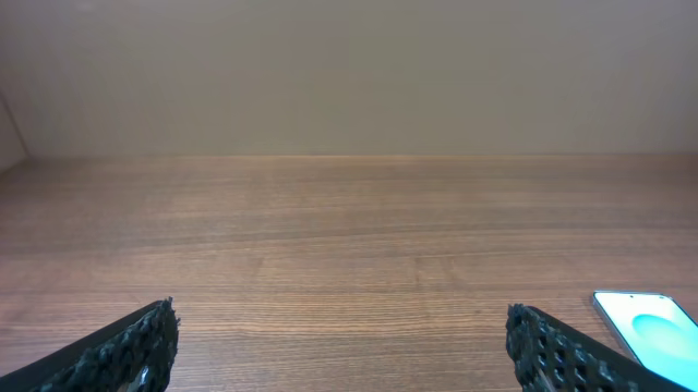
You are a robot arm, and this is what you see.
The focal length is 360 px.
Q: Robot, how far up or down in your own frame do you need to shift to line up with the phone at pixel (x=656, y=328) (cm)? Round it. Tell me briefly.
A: Around 16 centimeters down, I think.
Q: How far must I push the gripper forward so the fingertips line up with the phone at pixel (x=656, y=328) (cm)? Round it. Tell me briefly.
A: Roughly 15 centimeters ahead of the tips.
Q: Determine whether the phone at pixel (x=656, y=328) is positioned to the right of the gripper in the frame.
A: yep
